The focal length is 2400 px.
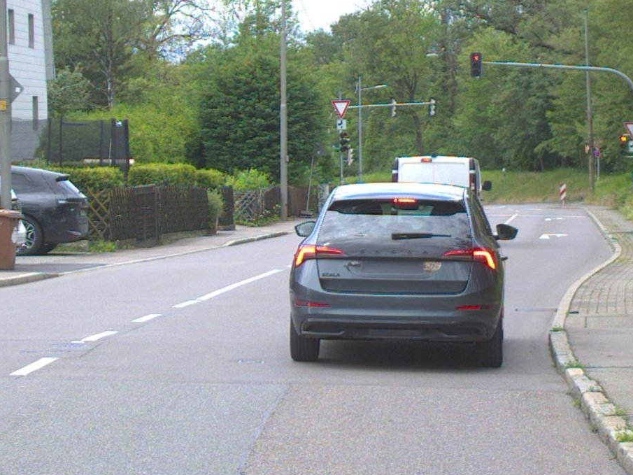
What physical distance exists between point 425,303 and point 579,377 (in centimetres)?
138

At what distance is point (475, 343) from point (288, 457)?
530 centimetres

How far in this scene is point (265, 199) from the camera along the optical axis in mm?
71235

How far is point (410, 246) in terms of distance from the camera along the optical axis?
18.2 m

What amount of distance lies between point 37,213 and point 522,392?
20.5 m

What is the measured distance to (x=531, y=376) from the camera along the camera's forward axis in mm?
18551

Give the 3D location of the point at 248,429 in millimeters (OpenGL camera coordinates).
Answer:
(-415, -1165, -14635)

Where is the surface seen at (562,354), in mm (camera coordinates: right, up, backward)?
(2142, -1009, -20979)

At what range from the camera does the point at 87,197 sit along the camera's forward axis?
4492 cm

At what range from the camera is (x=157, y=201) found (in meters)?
50.5

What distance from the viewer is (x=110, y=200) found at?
157 feet

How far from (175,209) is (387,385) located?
3570 cm

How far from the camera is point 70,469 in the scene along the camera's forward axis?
12.5m

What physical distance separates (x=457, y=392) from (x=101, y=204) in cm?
2822

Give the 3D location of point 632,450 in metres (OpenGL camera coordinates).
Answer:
(1.78, -1.19, -13.60)

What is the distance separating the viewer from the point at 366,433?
14.4 m

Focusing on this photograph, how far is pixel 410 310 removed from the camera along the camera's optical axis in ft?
59.7
